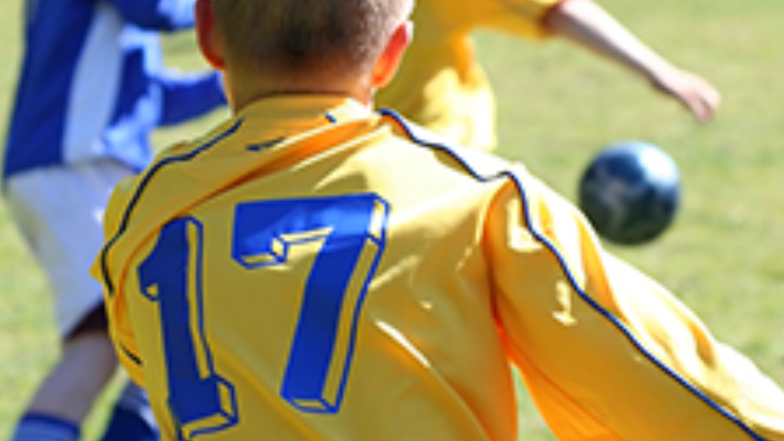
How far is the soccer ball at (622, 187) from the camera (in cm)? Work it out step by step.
Opposite edges: (630, 141), (630, 247)
Real size: about 26.0 cm
Size in the image = 247 - 141 = 106 px
Focal length: about 3790 px
Distance from the camera = focal length * real size / size in the image = 3790 * 26.0 / 106 = 929.6 cm
